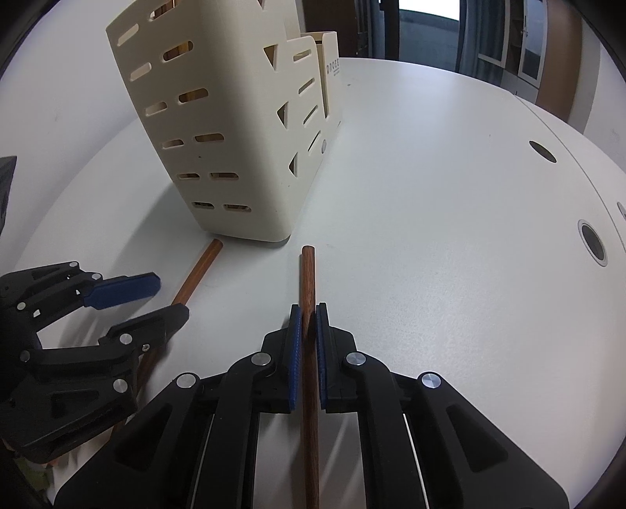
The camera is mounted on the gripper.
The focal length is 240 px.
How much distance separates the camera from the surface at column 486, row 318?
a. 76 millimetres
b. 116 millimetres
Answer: b
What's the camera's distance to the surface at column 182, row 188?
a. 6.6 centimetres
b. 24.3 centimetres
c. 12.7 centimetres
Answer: c
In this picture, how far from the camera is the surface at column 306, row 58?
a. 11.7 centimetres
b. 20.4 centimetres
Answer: a
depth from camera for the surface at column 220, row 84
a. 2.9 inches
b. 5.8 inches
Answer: a
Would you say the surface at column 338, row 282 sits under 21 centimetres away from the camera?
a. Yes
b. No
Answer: a
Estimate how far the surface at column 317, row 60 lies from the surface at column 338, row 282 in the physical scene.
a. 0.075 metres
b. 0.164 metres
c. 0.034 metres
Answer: b
